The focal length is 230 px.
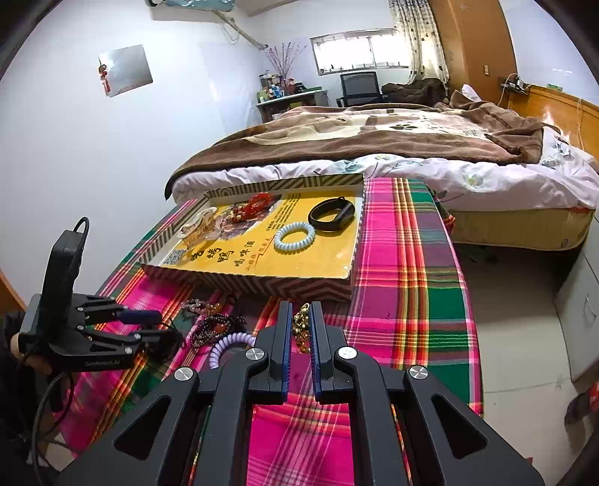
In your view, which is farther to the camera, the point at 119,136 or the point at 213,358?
the point at 119,136

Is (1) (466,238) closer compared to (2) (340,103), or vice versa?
(1) (466,238)

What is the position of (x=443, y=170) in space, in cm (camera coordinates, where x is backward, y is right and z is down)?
(-50.6, 39.2, -21.8)

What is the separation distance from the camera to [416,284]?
20.5 cm

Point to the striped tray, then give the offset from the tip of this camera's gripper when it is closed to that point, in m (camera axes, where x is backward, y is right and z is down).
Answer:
[247, 281], offset (-0.100, -0.052, -0.006)

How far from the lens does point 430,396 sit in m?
0.052

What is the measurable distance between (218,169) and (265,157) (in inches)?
7.64

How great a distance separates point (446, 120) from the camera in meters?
0.970

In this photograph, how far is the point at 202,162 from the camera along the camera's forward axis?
87.0 cm

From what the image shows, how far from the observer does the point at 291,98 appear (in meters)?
2.263

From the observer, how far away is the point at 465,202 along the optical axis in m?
0.497

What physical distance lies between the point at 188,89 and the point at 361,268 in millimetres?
2070

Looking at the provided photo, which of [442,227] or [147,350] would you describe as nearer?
[147,350]

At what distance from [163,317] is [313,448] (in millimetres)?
232

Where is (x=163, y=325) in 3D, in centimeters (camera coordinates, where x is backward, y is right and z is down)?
(-23.9, -16.6, 9.1)

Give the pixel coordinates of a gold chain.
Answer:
(301, 328)

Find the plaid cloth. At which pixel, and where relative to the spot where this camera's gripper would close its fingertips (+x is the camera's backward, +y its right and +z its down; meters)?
[404,284], offset (-0.081, 0.105, -0.003)

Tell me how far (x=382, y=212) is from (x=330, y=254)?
11.4 centimetres

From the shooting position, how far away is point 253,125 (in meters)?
2.284

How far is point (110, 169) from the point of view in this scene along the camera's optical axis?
1005 mm
